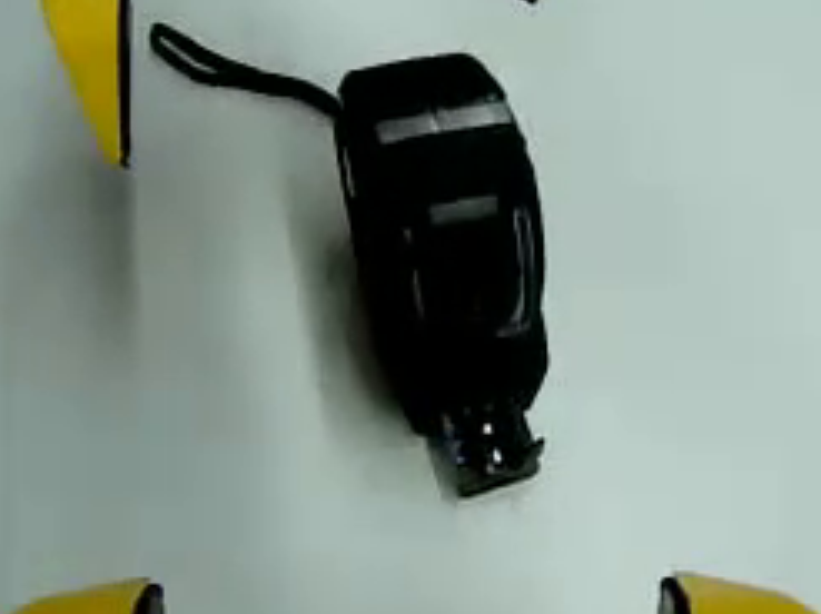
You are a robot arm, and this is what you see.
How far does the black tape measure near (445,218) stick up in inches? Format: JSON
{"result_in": 3.3}

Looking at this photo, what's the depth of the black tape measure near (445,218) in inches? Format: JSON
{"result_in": 6.3}

